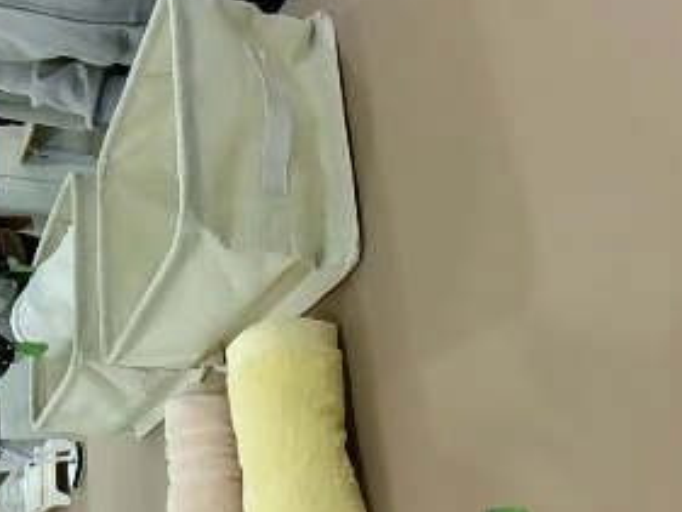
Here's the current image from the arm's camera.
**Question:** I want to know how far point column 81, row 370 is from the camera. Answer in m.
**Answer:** Roughly 0.812 metres

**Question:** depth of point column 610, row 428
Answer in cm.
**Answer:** Roughly 38.4 centimetres

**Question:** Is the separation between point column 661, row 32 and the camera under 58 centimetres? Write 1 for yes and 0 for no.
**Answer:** 1

